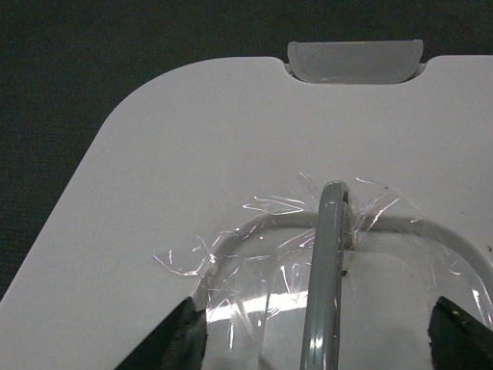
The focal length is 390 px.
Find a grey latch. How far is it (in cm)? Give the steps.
Position in the image: (315, 58)
Edges: (290, 63), (419, 61)
Apparent size = √((419 − 290)² + (63 − 61)²) = 129 px
Actual size ≈ 6.1 cm
Depth = focal length × actual size ÷ apparent size = 390 × 6.1 ÷ 129 = 18.4 cm
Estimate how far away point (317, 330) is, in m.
0.08
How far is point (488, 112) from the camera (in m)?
0.16
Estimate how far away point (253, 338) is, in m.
0.11
